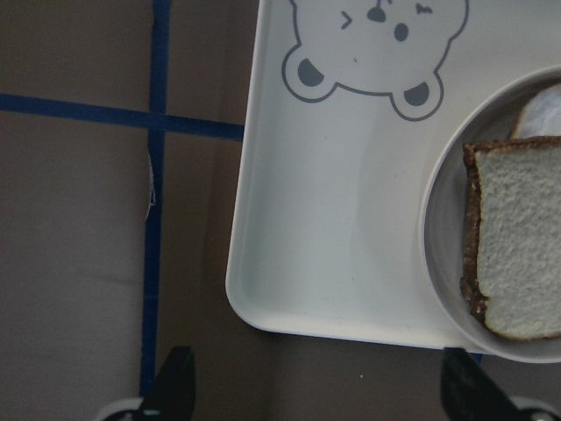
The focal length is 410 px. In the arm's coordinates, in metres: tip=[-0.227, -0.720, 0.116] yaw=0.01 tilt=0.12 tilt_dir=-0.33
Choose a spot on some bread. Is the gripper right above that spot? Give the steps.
Bread: pixel (517, 237)
Spot straight below the gripper: (282, 271)
Error right in the picture: about 0.141 m
Error up in the picture: about 0.025 m
Picture right, in the arm's axes = (cos(yaw), sin(yaw)) = (cos(0.01), sin(0.01)) = (1.000, 0.010)
Picture up, in the arm's axes = (-sin(yaw), cos(yaw)) = (-0.010, 1.000)
Move = error right * picture right + error up * picture up = 0.141 * (1.000, 0.010) + 0.025 * (-0.010, 1.000) = (0.141, 0.026) m
Target = tip + move = (-0.227, -0.720) + (0.141, 0.026) = (-0.086, -0.694) m
Length of the move = sqrt(0.141^2 + 0.026^2) = 0.143 m
Lined up (within 0.02 m)? 0.143 >= 0.02, so no
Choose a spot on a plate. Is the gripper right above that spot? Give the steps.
Plate: pixel (442, 237)
Spot straight below the gripper: (282, 271)
Error right in the picture: about 0.109 m
Error up in the picture: about 0.020 m
Picture right, in the arm's axes = (cos(yaw), sin(yaw)) = (cos(0.01), sin(0.01)) = (1.000, 0.010)
Picture up, in the arm's axes = (-sin(yaw), cos(yaw)) = (-0.010, 1.000)
Move = error right * picture right + error up * picture up = 0.109 * (1.000, 0.010) + 0.020 * (-0.010, 1.000) = (0.109, 0.021) m
Target = tip + move = (-0.227, -0.720) + (0.109, 0.021) = (-0.118, -0.699) m
Length of the move = sqrt(0.109^2 + 0.021^2) = 0.111 m
Lined up (within 0.02 m)? 0.111 >= 0.02, so no
